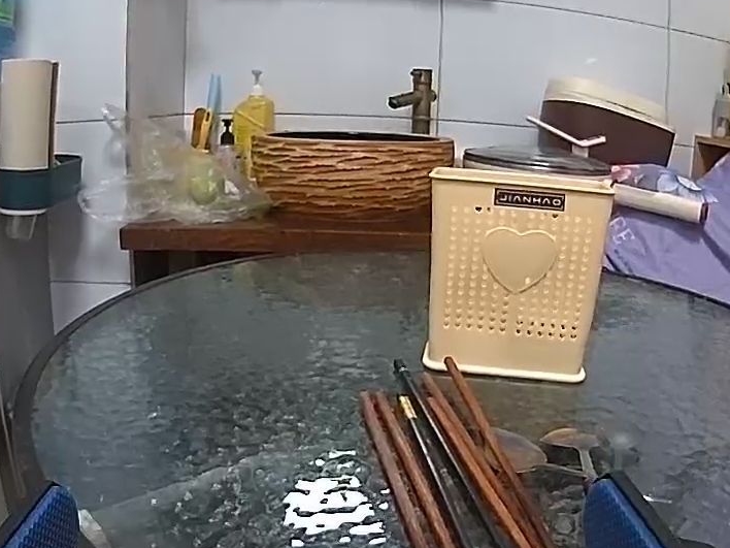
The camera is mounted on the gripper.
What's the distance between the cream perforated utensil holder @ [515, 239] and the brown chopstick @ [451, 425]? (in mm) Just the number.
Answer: 148
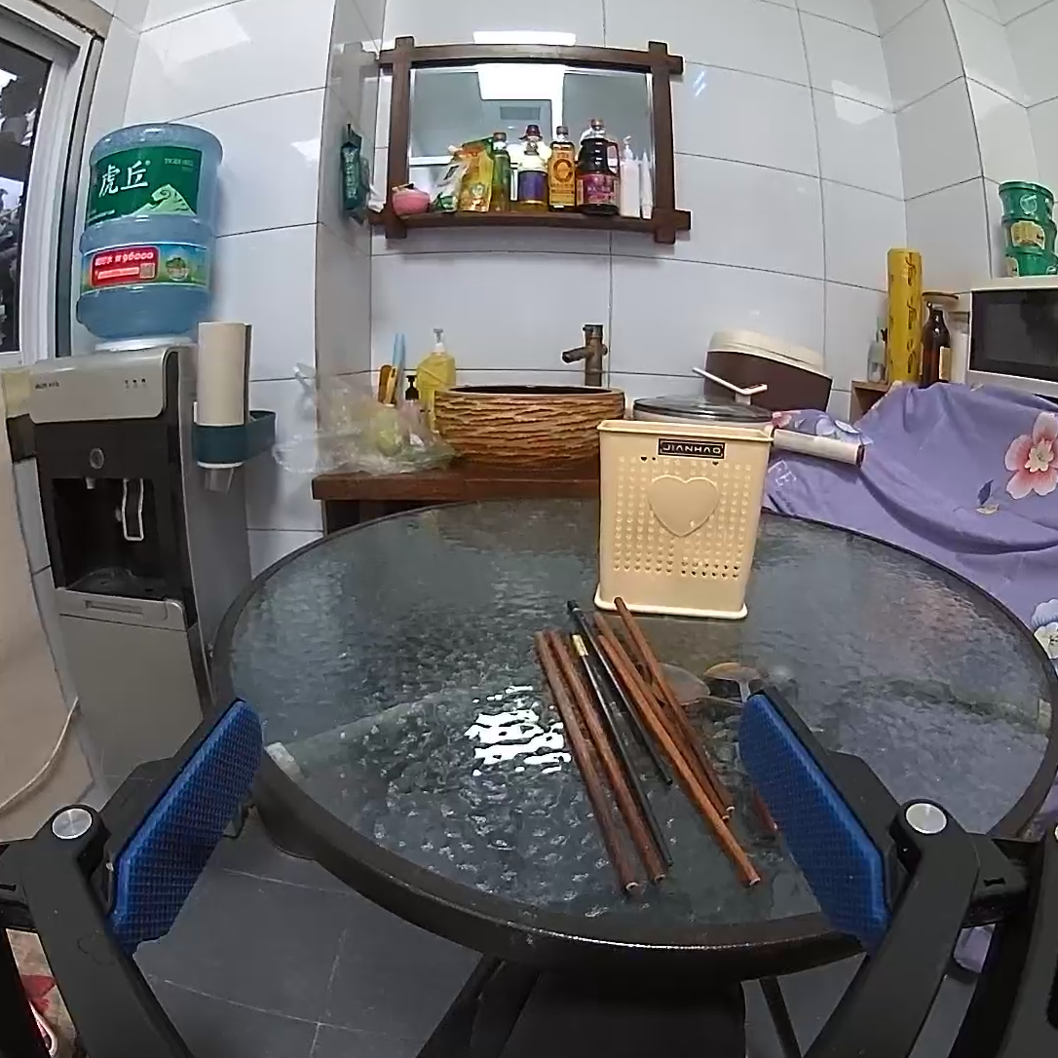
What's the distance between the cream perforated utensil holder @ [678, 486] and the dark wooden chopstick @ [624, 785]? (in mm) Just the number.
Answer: 253
